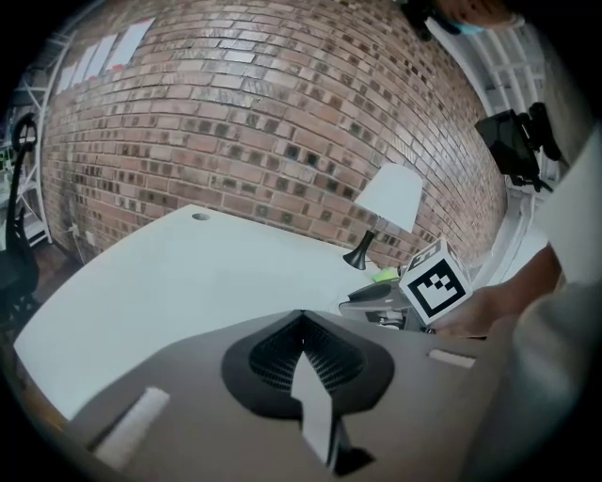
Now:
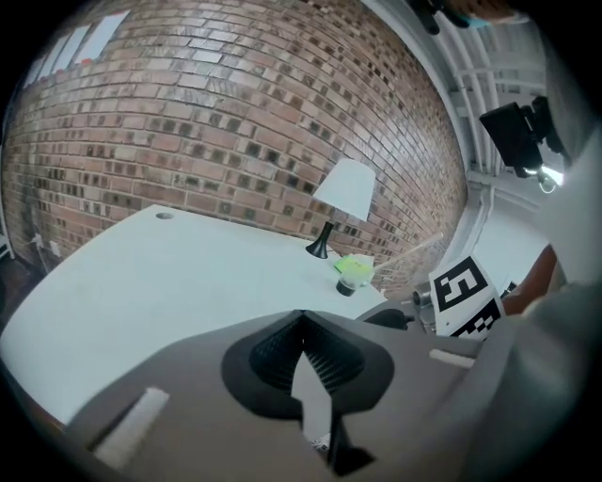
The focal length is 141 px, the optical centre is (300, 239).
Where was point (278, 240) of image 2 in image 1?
[315, 247]
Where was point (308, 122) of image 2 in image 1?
[349, 124]
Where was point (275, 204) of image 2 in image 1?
[313, 209]
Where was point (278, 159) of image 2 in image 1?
[318, 162]
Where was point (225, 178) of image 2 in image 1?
[263, 180]
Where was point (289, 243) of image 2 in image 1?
[325, 250]
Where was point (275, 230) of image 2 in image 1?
[311, 235]
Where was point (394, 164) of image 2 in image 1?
[436, 169]
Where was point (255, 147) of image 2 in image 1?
[294, 149]
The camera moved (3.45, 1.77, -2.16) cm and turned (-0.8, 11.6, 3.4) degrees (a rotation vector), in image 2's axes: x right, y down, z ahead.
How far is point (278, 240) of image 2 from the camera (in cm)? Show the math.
In image 1: (315, 247)
Lens distortion: small
Corrected for the turn = (315, 247) rotated by (0.8, -11.6, -3.4) degrees = (287, 245)
Shift in x = 287 − 278 = 9 px, too small to triangulate
Depth ≈ 54.0 cm
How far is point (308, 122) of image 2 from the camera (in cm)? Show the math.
In image 1: (349, 124)
Lens distortion: too large to triangulate
Depth ≈ 47.1 cm
